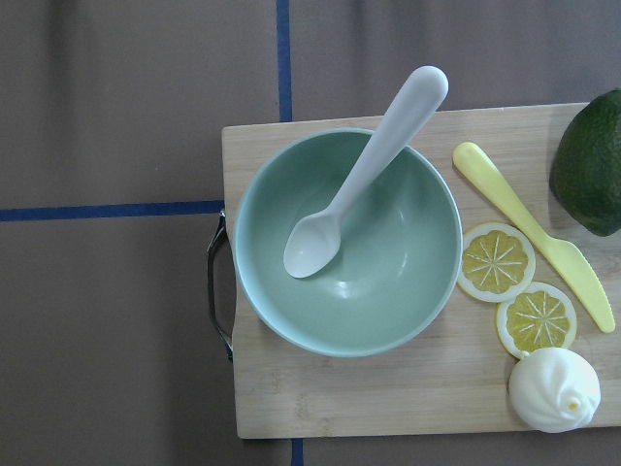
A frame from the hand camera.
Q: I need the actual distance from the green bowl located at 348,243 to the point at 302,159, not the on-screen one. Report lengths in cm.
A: 7.2 centimeters
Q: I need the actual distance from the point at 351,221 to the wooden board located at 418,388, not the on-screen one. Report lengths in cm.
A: 13.6 centimeters
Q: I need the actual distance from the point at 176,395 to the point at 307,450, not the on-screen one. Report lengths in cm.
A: 11.3 centimeters
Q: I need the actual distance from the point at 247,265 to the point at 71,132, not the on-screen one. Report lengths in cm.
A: 20.4 centimeters
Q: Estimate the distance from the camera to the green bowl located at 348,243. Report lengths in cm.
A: 31.9 centimeters
